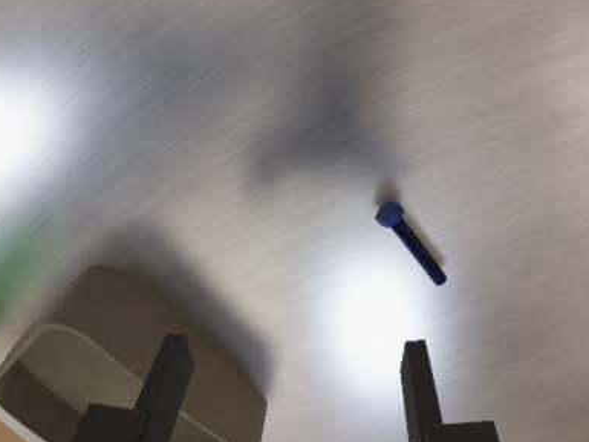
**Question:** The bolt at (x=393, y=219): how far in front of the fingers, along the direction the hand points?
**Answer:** About 4.4 centimeters.

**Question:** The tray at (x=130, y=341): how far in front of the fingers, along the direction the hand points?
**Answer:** About 2.7 centimeters.

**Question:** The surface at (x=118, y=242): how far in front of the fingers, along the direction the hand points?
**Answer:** About 5.6 centimeters.

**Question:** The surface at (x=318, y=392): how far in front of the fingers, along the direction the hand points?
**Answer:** About 5.7 centimeters.

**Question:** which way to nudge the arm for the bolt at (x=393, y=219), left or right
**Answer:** Right.

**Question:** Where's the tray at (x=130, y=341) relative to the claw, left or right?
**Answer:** Left.

